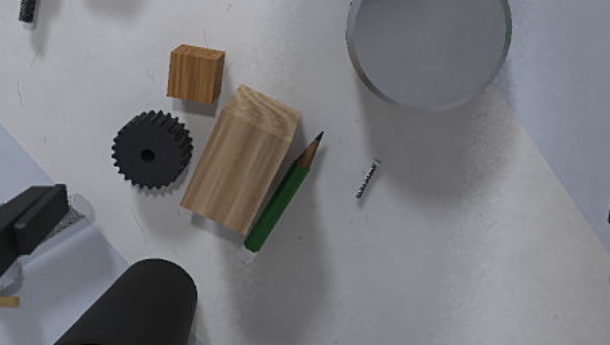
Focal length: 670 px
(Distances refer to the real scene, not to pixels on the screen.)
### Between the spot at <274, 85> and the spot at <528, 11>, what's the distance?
Approximately 148 millimetres.

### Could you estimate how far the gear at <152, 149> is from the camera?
The depth is 388 millimetres.

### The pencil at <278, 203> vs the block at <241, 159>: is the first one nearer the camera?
Nope.

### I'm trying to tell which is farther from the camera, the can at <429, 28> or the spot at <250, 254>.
That would be the spot at <250, 254>.

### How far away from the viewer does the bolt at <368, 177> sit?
I'd say 403 millimetres.

